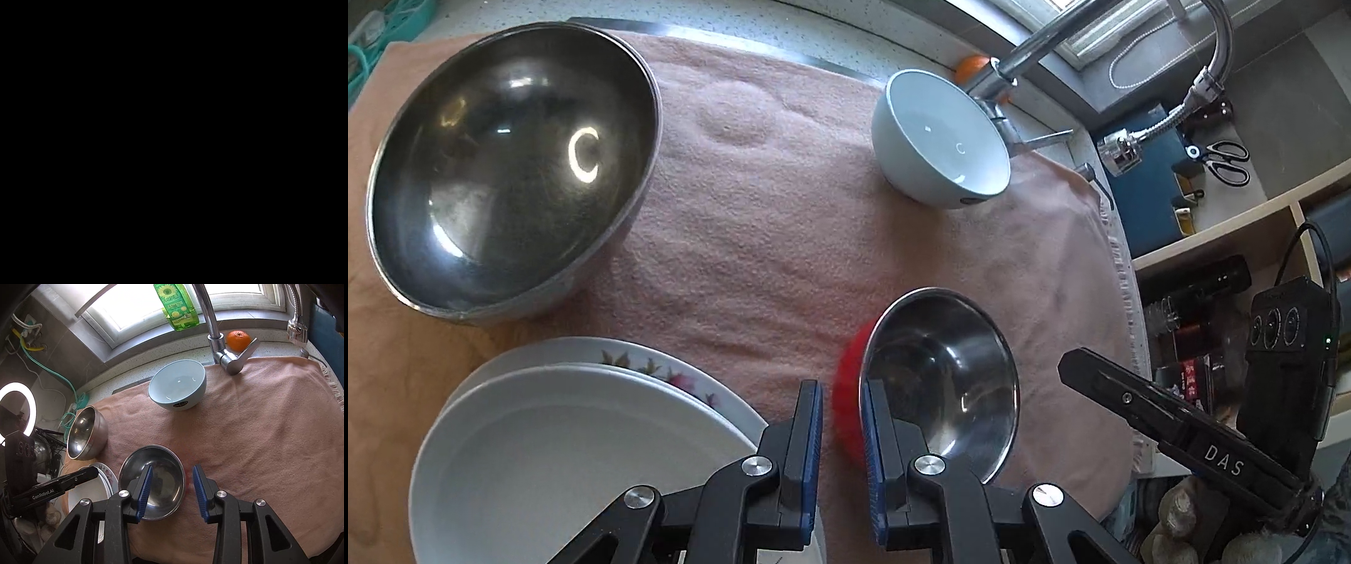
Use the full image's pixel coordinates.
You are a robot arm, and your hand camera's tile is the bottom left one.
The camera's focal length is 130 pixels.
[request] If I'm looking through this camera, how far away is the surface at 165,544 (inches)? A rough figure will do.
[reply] 6 in
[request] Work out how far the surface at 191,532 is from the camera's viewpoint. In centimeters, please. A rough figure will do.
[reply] 16 cm
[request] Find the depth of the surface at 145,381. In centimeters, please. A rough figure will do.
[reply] 42 cm
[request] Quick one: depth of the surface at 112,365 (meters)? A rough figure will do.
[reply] 0.50 m
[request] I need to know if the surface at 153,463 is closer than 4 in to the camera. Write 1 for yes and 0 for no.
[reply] 0
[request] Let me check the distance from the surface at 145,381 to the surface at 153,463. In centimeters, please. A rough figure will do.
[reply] 30 cm
